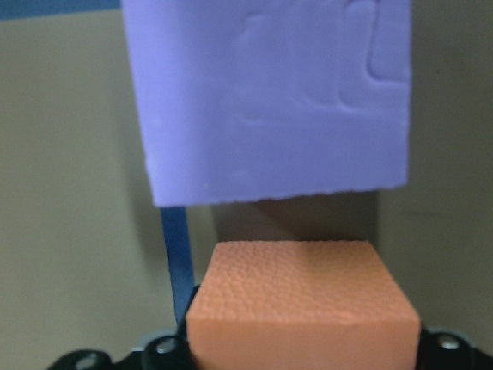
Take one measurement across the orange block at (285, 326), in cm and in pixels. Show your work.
Real size ≈ 6.0 cm
Endpoints: (187, 326), (419, 326)
Size in pixels = 419 - 187 = 232 px
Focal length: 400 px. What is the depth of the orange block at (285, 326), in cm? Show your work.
Depth = focal length × real size / size in pixels = 400 × 6.0 / 232 = 10.3 cm
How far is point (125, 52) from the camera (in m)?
0.135
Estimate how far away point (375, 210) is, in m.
0.147
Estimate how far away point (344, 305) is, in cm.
10.9
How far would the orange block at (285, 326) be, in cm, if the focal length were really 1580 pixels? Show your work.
Depth = focal length × real size / size in pixels = 1580 × 6.0 / 232 = 40.9 cm
